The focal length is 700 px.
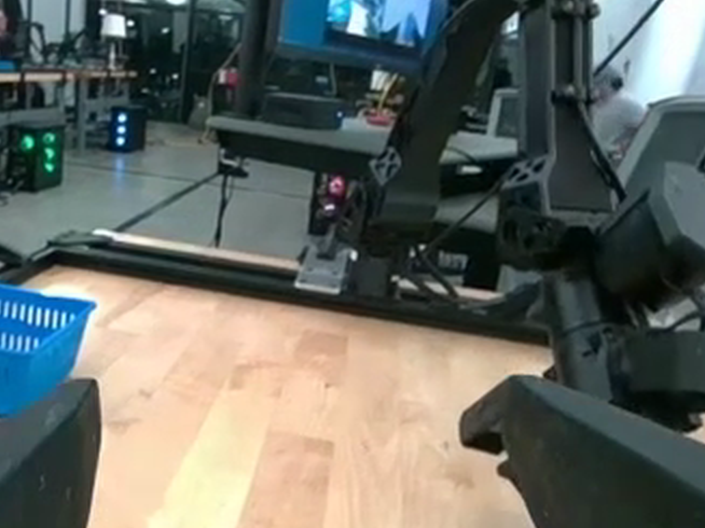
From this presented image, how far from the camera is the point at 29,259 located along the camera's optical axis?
71.0cm

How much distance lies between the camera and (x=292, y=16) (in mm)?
1154

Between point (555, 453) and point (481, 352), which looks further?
point (481, 352)

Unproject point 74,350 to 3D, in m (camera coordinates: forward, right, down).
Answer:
(0.498, -0.209, 0.065)

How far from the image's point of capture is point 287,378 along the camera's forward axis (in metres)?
0.580

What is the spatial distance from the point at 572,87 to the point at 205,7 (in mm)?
4671

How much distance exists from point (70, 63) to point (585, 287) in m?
4.704

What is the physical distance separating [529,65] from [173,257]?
0.470 m

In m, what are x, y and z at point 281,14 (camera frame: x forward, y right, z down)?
(1.129, -0.118, -0.403)

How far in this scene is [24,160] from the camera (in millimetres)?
3939

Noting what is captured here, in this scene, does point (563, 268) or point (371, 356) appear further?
point (371, 356)

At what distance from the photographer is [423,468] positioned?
0.482m

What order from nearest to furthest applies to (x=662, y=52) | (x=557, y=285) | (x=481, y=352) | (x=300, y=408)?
1. (x=557, y=285)
2. (x=300, y=408)
3. (x=481, y=352)
4. (x=662, y=52)

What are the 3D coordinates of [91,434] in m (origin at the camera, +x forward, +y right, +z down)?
(0.094, -0.037, 0.024)

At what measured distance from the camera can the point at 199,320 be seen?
672mm

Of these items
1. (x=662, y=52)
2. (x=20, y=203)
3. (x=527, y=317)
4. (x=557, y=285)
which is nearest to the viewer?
(x=557, y=285)

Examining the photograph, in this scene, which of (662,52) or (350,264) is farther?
(662,52)

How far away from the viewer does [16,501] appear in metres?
0.069

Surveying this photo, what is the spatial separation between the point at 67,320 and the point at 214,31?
463.1 centimetres

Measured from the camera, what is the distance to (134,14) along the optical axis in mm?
4665

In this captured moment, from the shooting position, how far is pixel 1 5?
159.65 inches

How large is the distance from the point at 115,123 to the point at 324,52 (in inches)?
151.69

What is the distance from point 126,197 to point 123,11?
1.448 metres
